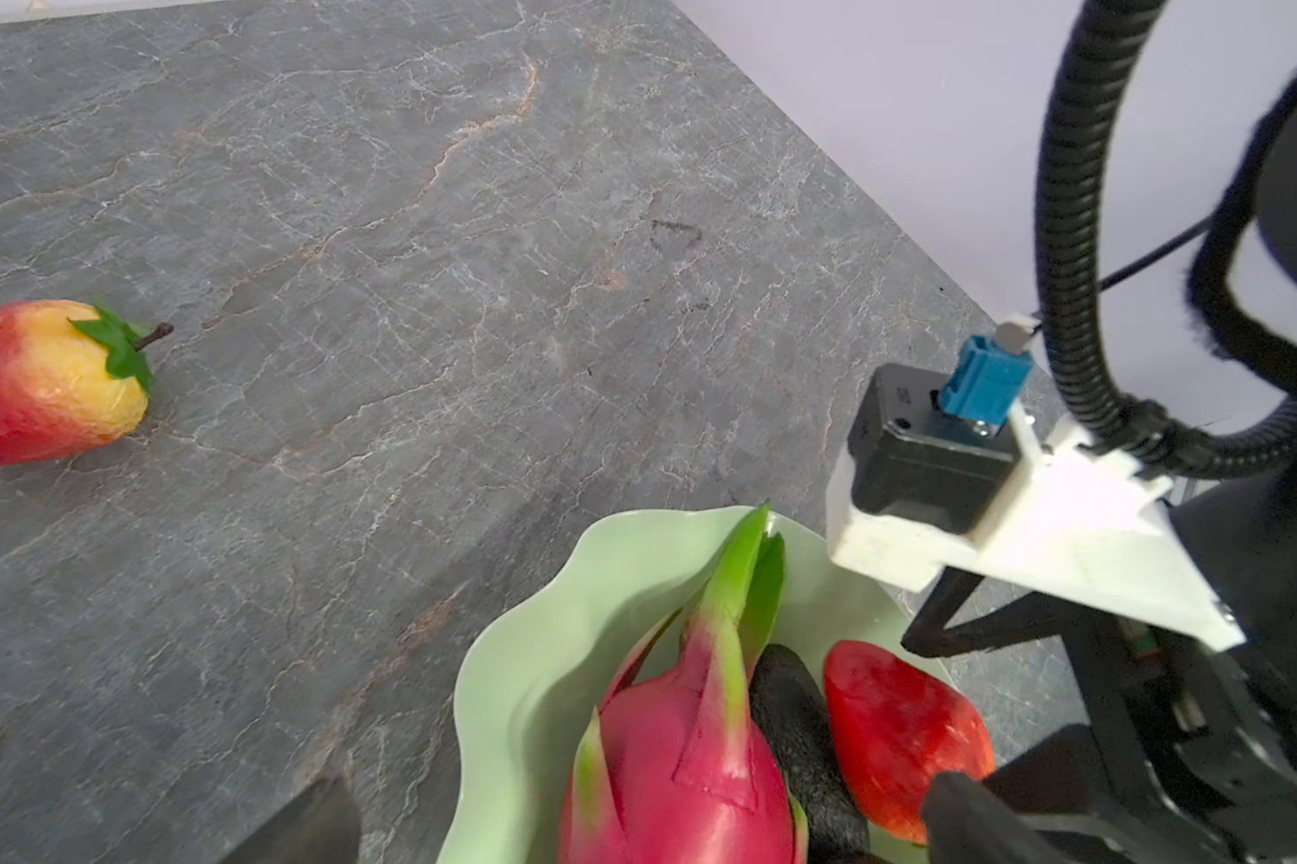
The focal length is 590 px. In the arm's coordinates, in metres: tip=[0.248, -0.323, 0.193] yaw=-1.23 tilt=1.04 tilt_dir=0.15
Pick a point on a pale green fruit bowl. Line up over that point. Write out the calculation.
Pale green fruit bowl: at (504, 689)
Spot straight below the gripper: (502, 842)
Gap right in the image ≈ -0.004 m
Gap up in the image ≈ 0.047 m
Image right, in the arm's axes = (cos(yaw), sin(yaw)) = (cos(-1.23), sin(-1.23)) = (0.334, -0.942)
Image up, in the arm's axes = (-sin(yaw), cos(yaw)) = (0.942, 0.334)
Move = gap right · image right + gap up · image up = -0.004 · (0.334, -0.942) + 0.047 · (0.942, 0.334) = (0.043, 0.019) m
Target = tip + move = (0.248, -0.323) + (0.043, 0.019) = (0.291, -0.304) m
Length of the move = √(0.043² + 0.019²) = 0.047 m
Lined up before moving (within 0.02 m)? 0.047 ≥ 0.02, so no
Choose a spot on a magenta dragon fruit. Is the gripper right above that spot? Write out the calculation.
Magenta dragon fruit: at (678, 850)
Spot straight below the gripper: (502, 842)
Gap right in the image ≈ 0.048 m
Gap up in the image ≈ -0.003 m
Image right, in the arm's axes = (cos(yaw), sin(yaw)) = (cos(-1.23), sin(-1.23)) = (0.334, -0.942)
Image up, in the arm's axes = (-sin(yaw), cos(yaw)) = (0.942, 0.334)
Move = gap right · image right + gap up · image up = 0.048 · (0.334, -0.942) + (-0.003) · (0.942, 0.334) = (0.013, -0.046) m
Target = tip + move = (0.248, -0.323) + (0.013, -0.046) = (0.261, -0.369) m
Length of the move = √(0.013² + (-0.046)²) = 0.048 m
Lined up (within 0.02 m)? 0.048 ≥ 0.02, so no
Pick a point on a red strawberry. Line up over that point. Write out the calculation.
Red strawberry: at (904, 734)
Spot straight below the gripper: (502, 842)
Gap right in the image ≈ 0.142 m
Gap up in the image ≈ 0.031 m
Image right, in the arm's axes = (cos(yaw), sin(yaw)) = (cos(-1.23), sin(-1.23)) = (0.334, -0.942)
Image up, in the arm's axes = (-sin(yaw), cos(yaw)) = (0.942, 0.334)
Move = gap right · image right + gap up · image up = 0.142 · (0.334, -0.942) + 0.031 · (0.942, 0.334) = (0.077, -0.123) m
Target = tip + move = (0.248, -0.323) + (0.077, -0.123) = (0.325, -0.446) m
Length of the move = √(0.077² + (-0.123)²) = 0.145 m
Lined up before moving (within 0.02 m)? 0.145 ≥ 0.02, so no
